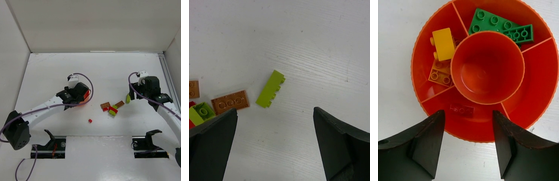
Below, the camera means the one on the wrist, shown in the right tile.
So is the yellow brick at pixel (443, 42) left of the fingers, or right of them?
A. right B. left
B.
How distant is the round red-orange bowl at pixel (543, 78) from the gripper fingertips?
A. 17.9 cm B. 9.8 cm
B.
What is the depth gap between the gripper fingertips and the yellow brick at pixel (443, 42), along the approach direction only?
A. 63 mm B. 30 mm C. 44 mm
A.
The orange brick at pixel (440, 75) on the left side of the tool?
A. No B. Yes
B.
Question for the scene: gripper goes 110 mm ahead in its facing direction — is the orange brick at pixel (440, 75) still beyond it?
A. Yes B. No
B.
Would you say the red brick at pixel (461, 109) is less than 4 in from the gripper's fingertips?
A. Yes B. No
A.
